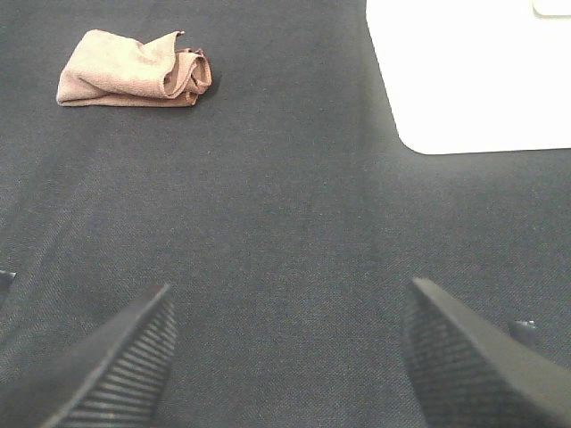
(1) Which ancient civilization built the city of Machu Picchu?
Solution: The Inca
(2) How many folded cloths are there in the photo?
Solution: There is one folded cloth.
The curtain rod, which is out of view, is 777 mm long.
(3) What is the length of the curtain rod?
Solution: 777 mm
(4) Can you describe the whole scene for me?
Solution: A dark, fabric-like surface fills most of the view, with a folded pinkish-brown cloth toward the upper left and part of a white object with a rounded corner at the upper right. Two blurry, ridged gripper fingers reach in from the bottom edge.
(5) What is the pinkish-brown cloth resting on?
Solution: The dark surface
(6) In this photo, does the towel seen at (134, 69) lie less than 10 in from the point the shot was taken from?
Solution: No.
